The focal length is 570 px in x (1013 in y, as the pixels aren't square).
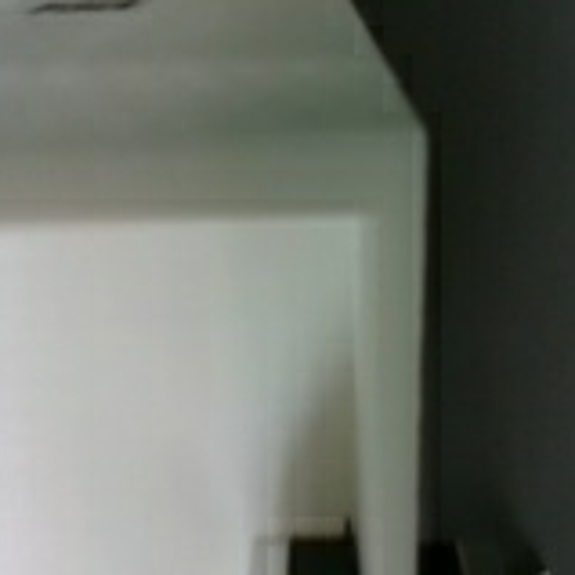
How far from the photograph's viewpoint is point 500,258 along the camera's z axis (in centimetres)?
17.6

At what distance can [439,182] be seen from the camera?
170 mm

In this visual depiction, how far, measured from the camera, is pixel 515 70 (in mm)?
165

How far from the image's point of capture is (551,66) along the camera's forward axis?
0.165 m

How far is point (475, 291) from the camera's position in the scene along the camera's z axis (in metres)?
0.178

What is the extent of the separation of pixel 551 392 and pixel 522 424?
0.011m

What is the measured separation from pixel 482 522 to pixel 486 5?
9.7 centimetres

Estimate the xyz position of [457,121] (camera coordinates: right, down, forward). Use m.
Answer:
(0.051, -0.028, 0.168)

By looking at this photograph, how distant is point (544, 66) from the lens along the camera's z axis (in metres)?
0.165

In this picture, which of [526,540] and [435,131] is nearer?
[435,131]

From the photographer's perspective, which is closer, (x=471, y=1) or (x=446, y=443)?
(x=471, y=1)

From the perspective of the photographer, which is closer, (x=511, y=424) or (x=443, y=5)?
(x=443, y=5)

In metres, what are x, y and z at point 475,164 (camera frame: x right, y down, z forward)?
(0.057, -0.021, 0.170)

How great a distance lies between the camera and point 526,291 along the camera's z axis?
0.178 metres

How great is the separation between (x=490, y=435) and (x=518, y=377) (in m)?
0.014

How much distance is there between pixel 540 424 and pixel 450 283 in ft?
0.146

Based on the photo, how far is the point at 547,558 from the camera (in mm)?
196
